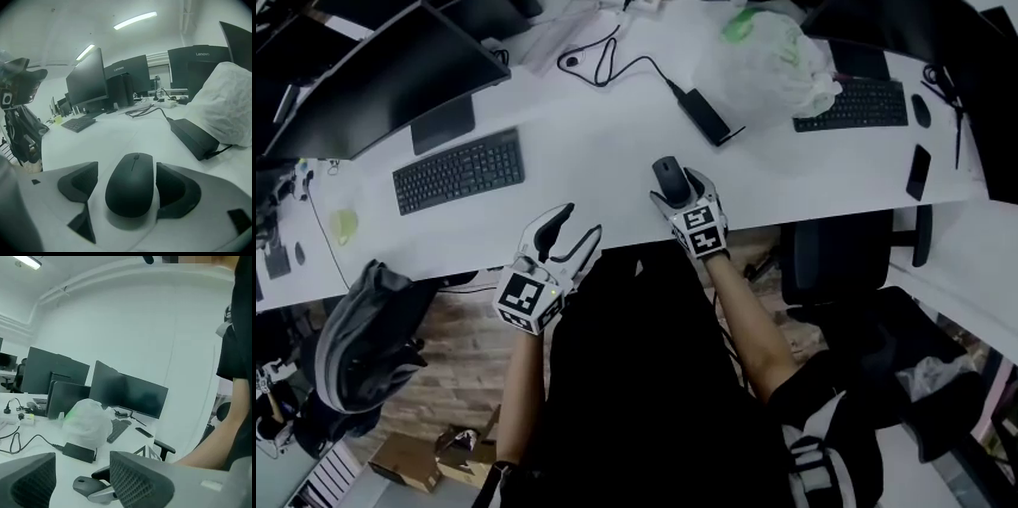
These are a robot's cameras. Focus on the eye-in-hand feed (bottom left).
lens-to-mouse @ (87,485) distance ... 22 centimeters
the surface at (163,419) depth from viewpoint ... 130 centimeters
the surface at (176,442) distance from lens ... 119 centimeters
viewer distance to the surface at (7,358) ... 180 centimeters
